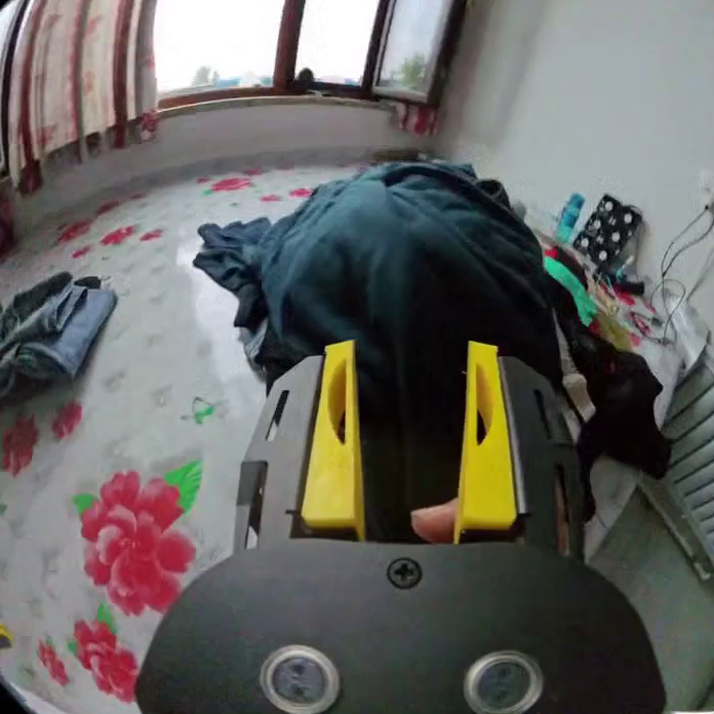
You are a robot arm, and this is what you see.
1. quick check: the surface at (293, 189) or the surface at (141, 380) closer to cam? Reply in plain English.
Looks like the surface at (141, 380).
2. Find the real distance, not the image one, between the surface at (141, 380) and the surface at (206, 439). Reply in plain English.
It's about 241 mm.
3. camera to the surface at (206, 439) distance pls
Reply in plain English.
About 485 mm.
